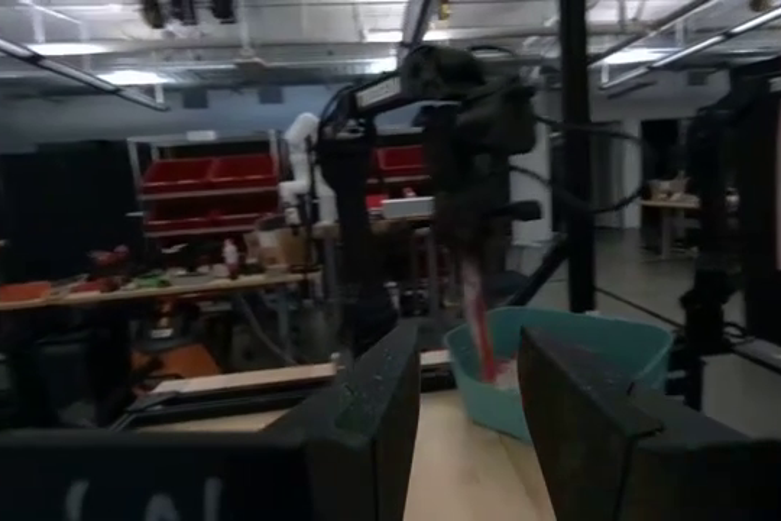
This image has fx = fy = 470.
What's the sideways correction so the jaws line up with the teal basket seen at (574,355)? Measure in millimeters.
16 mm right
